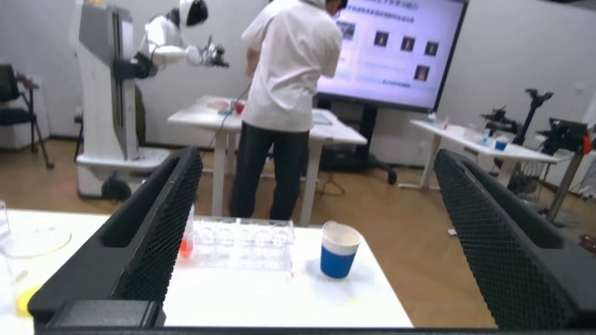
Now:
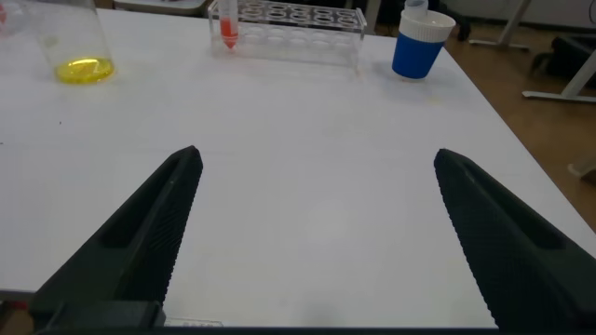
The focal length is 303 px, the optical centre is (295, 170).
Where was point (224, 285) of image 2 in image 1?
out of view
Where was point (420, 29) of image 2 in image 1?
[336, 246]
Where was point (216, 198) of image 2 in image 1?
out of view
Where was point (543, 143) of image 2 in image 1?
[474, 280]
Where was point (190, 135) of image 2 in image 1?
out of view
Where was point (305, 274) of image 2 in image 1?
out of view
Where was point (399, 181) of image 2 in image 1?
out of view
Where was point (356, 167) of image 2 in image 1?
out of view
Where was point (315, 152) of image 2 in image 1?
out of view
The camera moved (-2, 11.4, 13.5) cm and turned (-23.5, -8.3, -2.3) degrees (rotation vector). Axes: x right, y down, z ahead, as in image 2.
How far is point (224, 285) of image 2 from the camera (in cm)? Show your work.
Same point in image 1: out of view, so can't triangulate
Estimated depth ≈ 22.8 cm
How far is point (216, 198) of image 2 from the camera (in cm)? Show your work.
Same point in image 1: out of view, so can't triangulate
Estimated depth ≈ 28.6 cm
